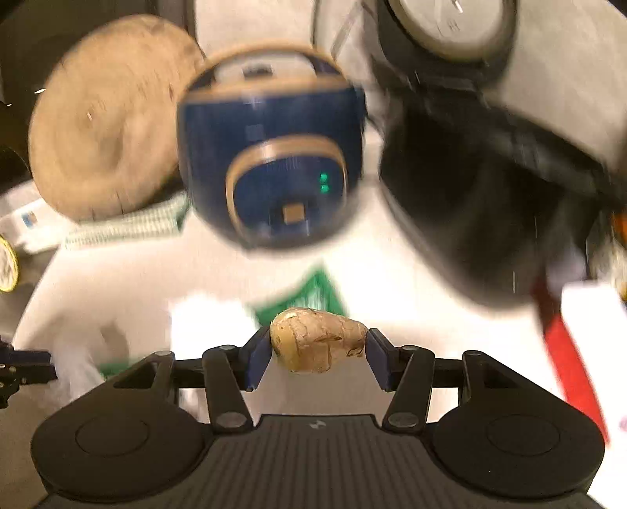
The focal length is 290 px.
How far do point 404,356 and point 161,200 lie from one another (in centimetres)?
44.7

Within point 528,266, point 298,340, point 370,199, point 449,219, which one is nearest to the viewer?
point 298,340

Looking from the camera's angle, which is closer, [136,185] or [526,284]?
[526,284]

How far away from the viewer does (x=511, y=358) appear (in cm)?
22.0

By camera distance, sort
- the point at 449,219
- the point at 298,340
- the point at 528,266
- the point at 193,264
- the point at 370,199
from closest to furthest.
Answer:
1. the point at 298,340
2. the point at 528,266
3. the point at 449,219
4. the point at 193,264
5. the point at 370,199

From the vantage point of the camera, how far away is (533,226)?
0.182m

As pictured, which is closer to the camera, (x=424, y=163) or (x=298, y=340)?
(x=298, y=340)

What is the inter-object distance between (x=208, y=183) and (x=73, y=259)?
0.967 ft

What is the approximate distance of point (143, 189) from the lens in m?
0.368

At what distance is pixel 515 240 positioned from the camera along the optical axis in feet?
0.648

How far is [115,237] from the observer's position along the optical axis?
36.0 centimetres

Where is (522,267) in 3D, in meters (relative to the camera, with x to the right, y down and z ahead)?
(0.177, 0.002, 0.207)

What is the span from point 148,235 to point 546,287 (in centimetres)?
49.3

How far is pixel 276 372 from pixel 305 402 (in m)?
0.036

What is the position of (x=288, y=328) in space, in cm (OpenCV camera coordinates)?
(-1.3, 2.9, 12.8)

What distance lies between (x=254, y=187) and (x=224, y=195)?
33 mm

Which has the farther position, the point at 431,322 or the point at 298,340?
the point at 431,322

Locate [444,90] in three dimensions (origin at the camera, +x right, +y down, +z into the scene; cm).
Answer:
(19.3, -26.6, 35.3)

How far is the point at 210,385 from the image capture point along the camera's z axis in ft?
0.227

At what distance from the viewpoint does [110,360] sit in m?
0.221

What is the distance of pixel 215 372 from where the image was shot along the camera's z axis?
7.7 centimetres

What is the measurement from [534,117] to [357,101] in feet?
1.206

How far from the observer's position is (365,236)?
354 millimetres
